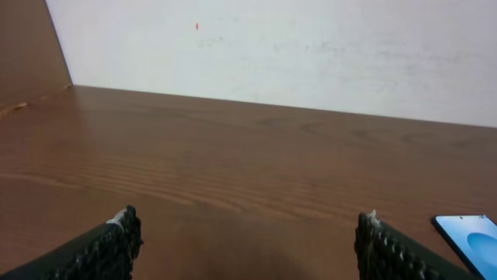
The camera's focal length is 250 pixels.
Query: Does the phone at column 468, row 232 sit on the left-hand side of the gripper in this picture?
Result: no
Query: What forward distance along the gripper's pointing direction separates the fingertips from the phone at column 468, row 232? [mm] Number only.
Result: 152
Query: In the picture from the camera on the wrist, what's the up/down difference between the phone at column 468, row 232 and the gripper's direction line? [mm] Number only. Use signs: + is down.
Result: +160
